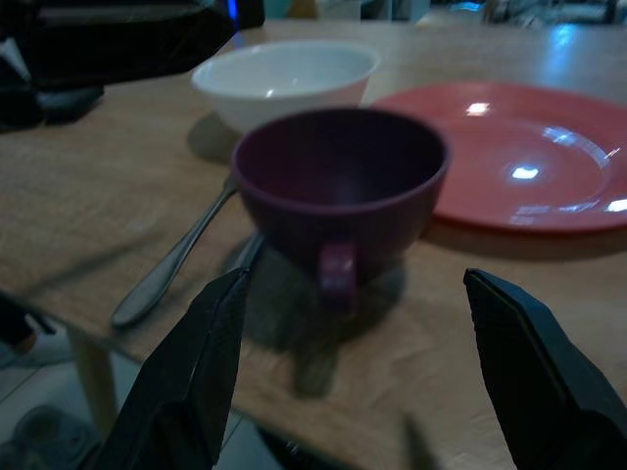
Please tell me the depth of the surface at column 305, row 444 as seen from the camera. A rough figure will do.
14cm
Give me the depth of the surface at column 534, row 345. A rough figure will do.
7cm
Which of the surface at column 574, row 264 or the surface at column 520, row 423 is the shorter distance from the camera?
the surface at column 520, row 423
How far away from the viewer does the surface at column 357, row 59 sit? A rough figure will do.
34cm
How far into the scene is the surface at column 300, row 438, counting from the camera? A rough figure will do.
14cm
How far into the scene is the surface at column 290, row 322, counting from the camera? A rough figure will do.
18cm
Estimate the real-world distance between the surface at column 534, row 345 and the surface at column 357, row 59. A rough figure will do.
32cm
